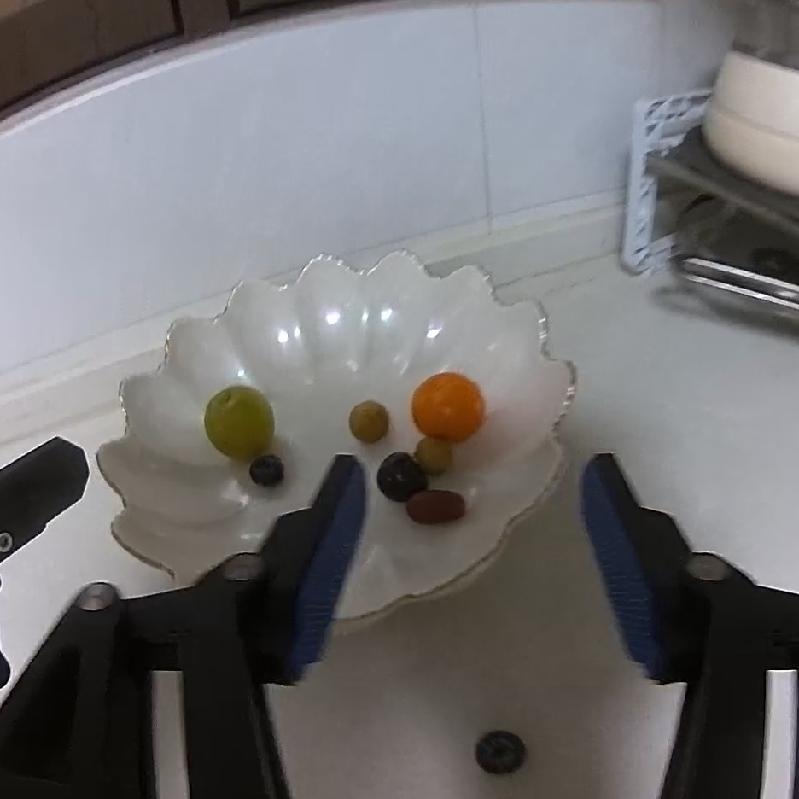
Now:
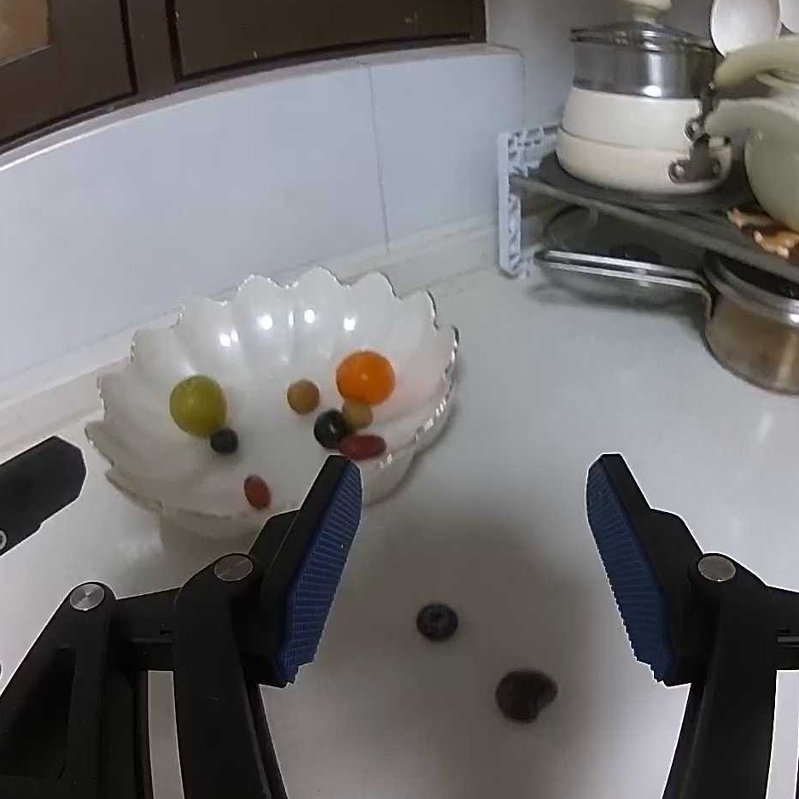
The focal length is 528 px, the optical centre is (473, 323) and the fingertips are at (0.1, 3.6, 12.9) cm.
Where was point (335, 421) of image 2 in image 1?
[404, 466]
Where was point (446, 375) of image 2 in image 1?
[554, 433]
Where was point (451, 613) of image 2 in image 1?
[517, 745]
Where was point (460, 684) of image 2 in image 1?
out of view
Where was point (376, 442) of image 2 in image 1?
[455, 503]
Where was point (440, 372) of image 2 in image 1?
[547, 426]
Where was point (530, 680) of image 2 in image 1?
out of view
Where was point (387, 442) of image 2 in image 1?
[469, 505]
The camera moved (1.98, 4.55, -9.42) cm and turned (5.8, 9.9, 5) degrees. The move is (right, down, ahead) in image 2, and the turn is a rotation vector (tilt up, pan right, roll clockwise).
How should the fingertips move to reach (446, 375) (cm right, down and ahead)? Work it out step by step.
Match in image 1: (554, 433)
Lens distortion: small
Without the rotation = (554, 433) rotated by (-5.8, -9.9, -5) degrees = (475, 485)
Shift in y = 485 - 375 = 110 px
Pixels from centre = 485 - 323 = 162 px
Depth = (focal length × move down - pixels from centre × move ahead) / shift = (528 × 4.55 - 162 × (-9.42)) / 110 = (2402.4 - (-1526.04)) / 110 = 3928.44 / 110 = 35.7 cm
Right of the camera = (x - centre x) × depth / focal length = (446 - 473) × 35.7 / 528 = -1.8 cm
Down from the camera = (y - centre y) × depth / focal length = (375 - 323) × 35.7 / 528 = 3.5 cm
From the fingertips = (right, down, depth) - fingertips = (-1.8, 3.5, 35.7) - (0.1, 3.6, 12.9) = (-1.9, -0.1, 22.8) cm
If I closed now, would that point be between the fingertips? no
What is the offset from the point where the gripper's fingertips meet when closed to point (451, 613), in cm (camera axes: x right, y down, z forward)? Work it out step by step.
Match in image 1: (517, 745)
Lens distortion: too large to triangulate
Estimated depth ≈ 25.3 cm
Right of the camera ≈ -1.2 cm
Down from the camera ≈ 15.6 cm
From the fingertips = (right, down, depth) - fingertips = (-1.2, 15.6, 25.3) - (0.1, 3.6, 12.9) = (-1.3, 12.0, 12.4) cm
If I closed now, would that point be between the fingertips? no
